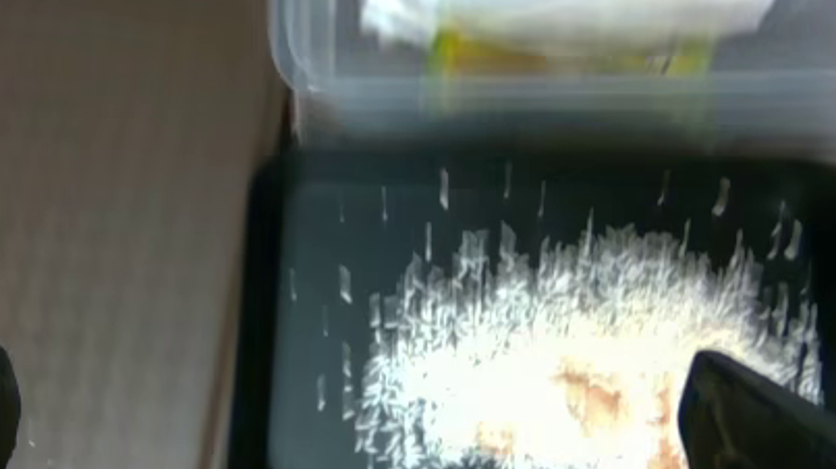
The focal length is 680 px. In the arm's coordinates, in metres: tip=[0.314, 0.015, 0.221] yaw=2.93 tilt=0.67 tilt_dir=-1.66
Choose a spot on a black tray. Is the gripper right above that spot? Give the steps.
Black tray: at (320, 229)
Spot straight below the gripper: (389, 350)
Error right in the image ~ -0.034 m
Error up in the image ~ 0.058 m
Image right, in the arm's axes = (cos(yaw), sin(yaw)) = (cos(2.93), sin(2.93)) = (-0.978, 0.210)
Image up, in the arm's axes = (-sin(yaw), cos(yaw)) = (-0.210, -0.978)
Move = error right * image right + error up * image up = -0.034 * (-0.978, 0.210) + 0.058 * (-0.210, -0.978) = (0.021, -0.064) m
Target = tip + move = (0.314, 0.015) + (0.021, -0.064) = (0.335, -0.049) m
Length of the move = sqrt(0.021**2 + (-0.064)**2) = 0.067 m
Lined up (within 0.02 m)? 0.067 >= 0.02, so no
